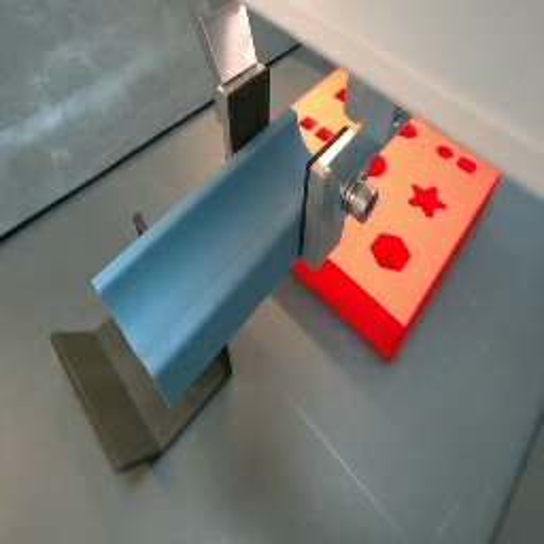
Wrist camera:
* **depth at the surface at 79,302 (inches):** 14
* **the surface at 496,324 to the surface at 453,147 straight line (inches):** 6
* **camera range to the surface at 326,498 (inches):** 10
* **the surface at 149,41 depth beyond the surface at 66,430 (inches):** 7
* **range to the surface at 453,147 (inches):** 15
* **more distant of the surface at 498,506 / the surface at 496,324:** surface at 496,324
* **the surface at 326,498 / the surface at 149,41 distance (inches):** 19
